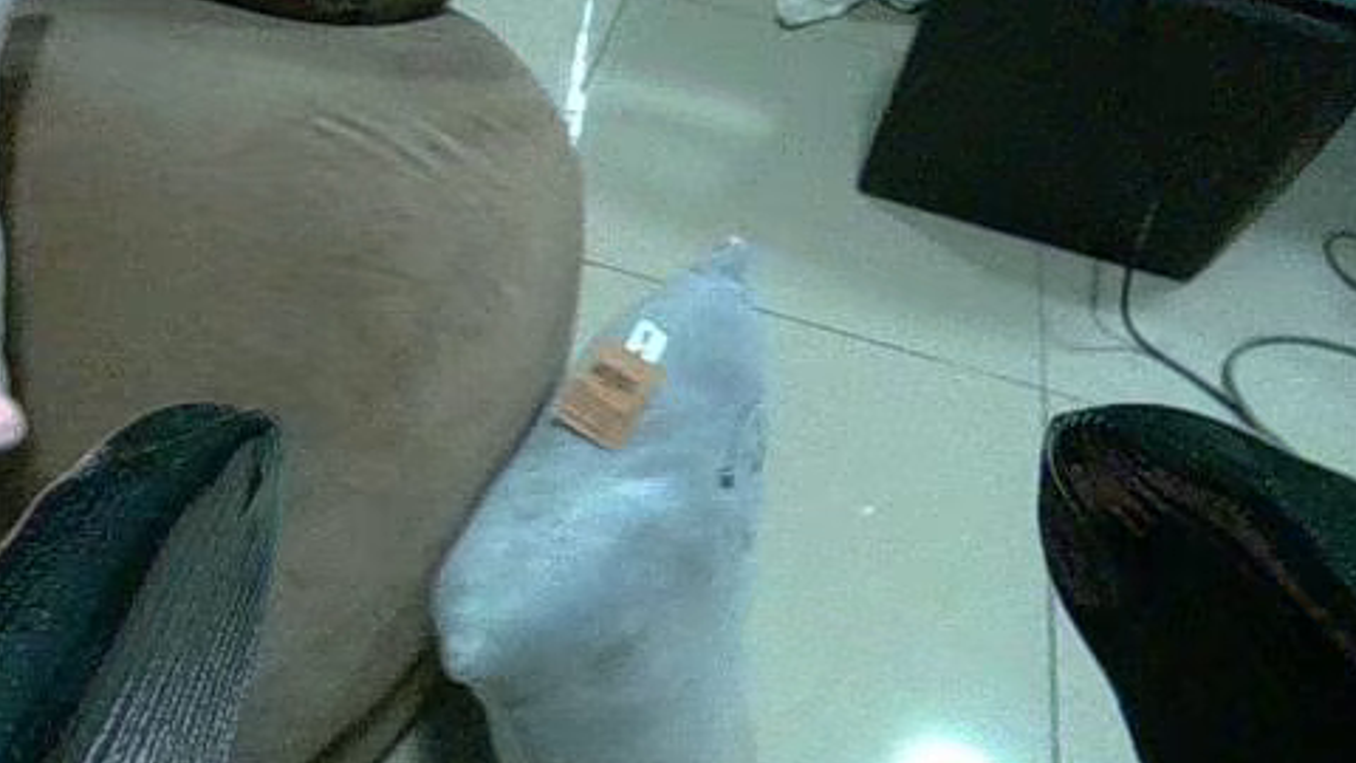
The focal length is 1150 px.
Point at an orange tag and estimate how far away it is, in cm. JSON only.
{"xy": [605, 399], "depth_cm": 54.2}
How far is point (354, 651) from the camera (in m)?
0.520
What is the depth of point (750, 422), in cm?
58.4
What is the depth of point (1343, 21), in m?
0.987
